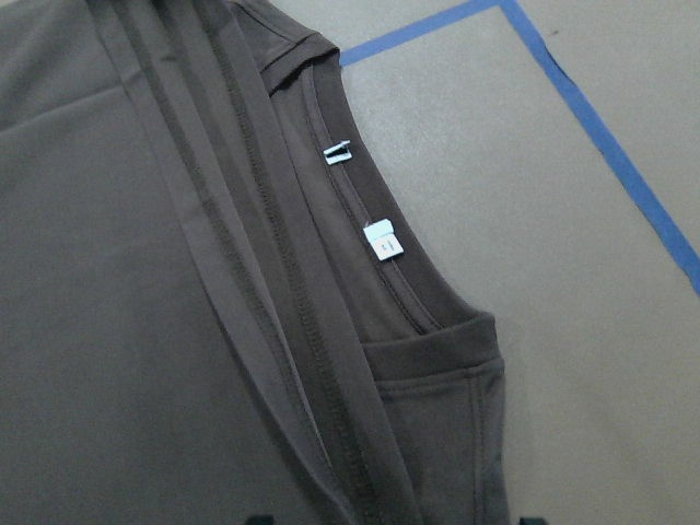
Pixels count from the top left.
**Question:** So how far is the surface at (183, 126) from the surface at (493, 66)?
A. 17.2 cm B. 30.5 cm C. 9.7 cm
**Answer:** A

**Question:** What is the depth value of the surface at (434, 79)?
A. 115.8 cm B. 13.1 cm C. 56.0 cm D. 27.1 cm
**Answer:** D

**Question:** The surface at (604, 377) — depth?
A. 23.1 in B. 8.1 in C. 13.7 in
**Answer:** B

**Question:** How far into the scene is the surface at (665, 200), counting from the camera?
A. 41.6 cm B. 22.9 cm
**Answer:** B

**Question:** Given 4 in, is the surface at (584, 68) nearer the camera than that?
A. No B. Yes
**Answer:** A

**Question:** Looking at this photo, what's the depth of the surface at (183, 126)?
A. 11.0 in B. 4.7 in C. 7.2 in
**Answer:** A

